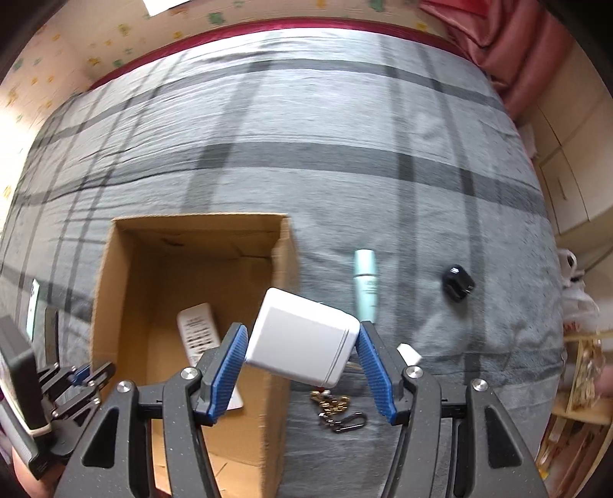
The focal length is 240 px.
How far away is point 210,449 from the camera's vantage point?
0.761 feet

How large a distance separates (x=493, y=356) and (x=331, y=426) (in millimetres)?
242

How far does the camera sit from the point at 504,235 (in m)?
0.27

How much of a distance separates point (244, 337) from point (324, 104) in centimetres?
41.4

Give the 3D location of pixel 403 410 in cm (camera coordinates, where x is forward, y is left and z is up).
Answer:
(6.3, -3.4, -4.8)

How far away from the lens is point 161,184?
0.34m

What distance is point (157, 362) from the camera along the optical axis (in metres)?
0.27

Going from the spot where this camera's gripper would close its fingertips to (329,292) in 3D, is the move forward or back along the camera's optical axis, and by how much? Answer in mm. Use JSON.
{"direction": "forward", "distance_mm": 150}

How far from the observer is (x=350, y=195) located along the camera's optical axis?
12.11 inches

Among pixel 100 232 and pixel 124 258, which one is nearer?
pixel 124 258

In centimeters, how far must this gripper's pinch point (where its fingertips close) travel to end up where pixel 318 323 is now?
2.6

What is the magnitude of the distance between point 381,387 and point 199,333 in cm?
23.4

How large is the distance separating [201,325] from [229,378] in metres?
0.19

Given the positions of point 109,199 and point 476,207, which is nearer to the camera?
point 476,207

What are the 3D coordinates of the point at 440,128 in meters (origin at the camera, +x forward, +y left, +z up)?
(0.331, -0.258, 0.257)

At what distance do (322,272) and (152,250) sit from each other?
0.769 ft

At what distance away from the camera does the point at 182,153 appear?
0.35 meters

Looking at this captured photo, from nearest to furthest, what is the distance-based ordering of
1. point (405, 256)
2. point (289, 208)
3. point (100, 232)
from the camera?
point (405, 256), point (289, 208), point (100, 232)

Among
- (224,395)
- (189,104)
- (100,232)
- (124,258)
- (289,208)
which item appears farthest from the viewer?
(189,104)

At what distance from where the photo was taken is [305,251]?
0.29 meters

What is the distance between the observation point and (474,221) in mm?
284

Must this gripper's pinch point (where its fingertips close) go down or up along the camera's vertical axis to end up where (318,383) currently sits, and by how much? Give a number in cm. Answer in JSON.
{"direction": "down", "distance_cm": 2.0}

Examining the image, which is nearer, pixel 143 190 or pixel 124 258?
pixel 124 258

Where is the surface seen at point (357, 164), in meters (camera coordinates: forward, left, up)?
(0.319, -0.081, 0.150)

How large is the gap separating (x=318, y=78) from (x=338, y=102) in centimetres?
9.7

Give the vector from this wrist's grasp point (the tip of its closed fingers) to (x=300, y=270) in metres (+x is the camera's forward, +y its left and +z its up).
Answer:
(0.158, 0.003, 0.031)

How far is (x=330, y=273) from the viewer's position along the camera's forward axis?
0.28 metres
